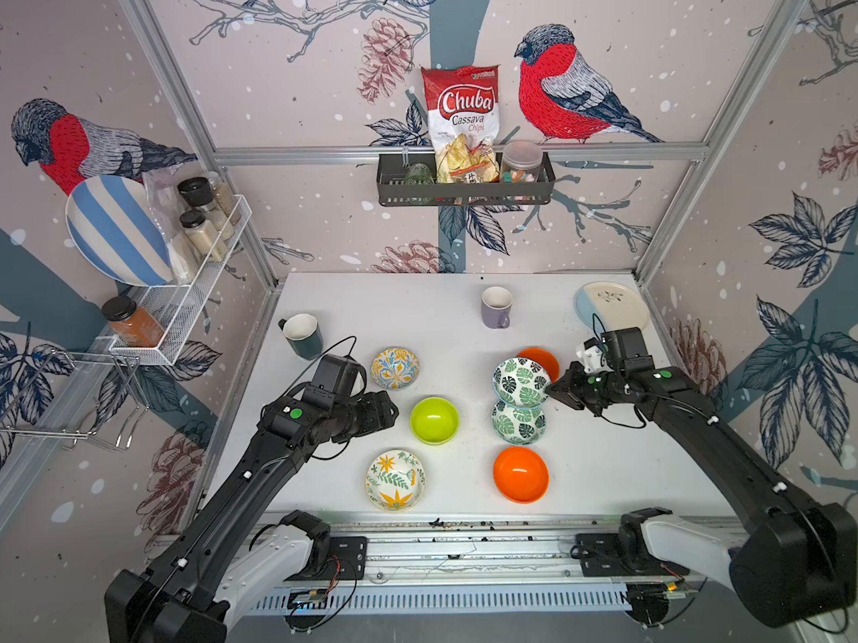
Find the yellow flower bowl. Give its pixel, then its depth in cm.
(396, 480), 82.9 cm
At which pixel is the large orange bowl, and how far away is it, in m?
(520, 473), 0.825 m
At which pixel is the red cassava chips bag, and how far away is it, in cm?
(463, 103), 80.5 cm
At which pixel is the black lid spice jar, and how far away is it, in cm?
(217, 201), 84.7 cm
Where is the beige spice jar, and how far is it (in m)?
(201, 231), 0.769 m
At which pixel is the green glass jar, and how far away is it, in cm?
(419, 174), 95.0 cm
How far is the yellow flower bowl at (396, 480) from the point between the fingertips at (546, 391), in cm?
37.1
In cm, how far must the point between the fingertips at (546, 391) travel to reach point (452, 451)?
25.4
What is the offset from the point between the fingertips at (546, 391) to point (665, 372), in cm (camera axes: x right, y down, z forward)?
11.8, -7.6, -22.2
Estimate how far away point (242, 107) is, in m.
0.899
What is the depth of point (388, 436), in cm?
90.3
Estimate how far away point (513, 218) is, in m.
1.155
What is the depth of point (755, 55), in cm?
78.9
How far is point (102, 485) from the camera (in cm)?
66.2
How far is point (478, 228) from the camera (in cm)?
117.8
